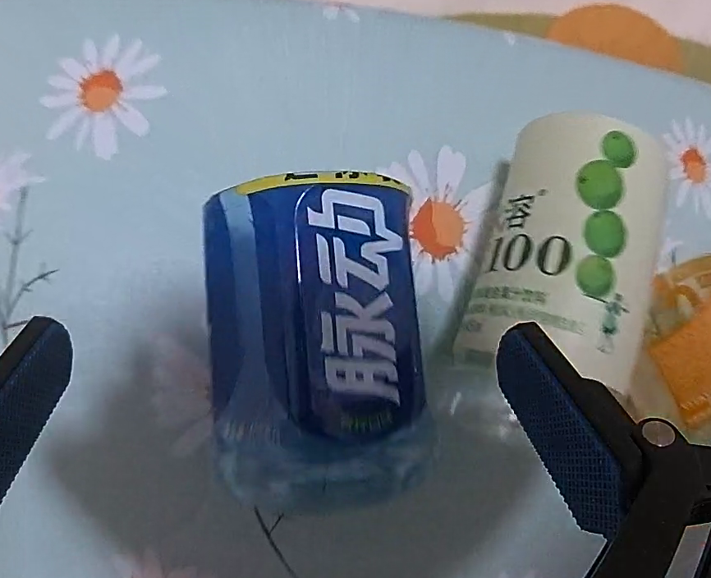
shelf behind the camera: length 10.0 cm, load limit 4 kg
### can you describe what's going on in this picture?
a gripper with two dark textured fingers is reaching over a floral surface. between the fingers is a clear container with a blue label, and a pale one with green round fruit on it stands to the right. something orange is partly in view at the right edge.

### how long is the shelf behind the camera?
the shelf is listed as 10.0 cm long.

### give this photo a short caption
gripper reaching for a labelled drink container

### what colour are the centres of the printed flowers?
orange

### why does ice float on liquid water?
ice is less dense than liquid water because its molecules spread out as they freeze.

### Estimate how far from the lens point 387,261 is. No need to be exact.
It's about 5 inches away.

